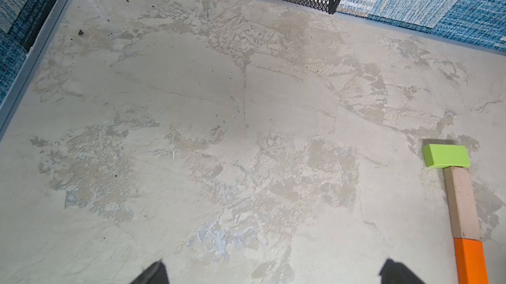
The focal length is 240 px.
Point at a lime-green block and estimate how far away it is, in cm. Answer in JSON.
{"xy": [442, 154], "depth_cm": 33.5}
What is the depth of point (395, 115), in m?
0.36
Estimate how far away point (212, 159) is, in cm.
28.9
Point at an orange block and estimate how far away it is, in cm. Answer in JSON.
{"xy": [472, 274], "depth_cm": 28.9}
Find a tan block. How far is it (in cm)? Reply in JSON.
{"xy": [465, 229], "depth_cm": 30.9}
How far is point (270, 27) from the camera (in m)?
0.37
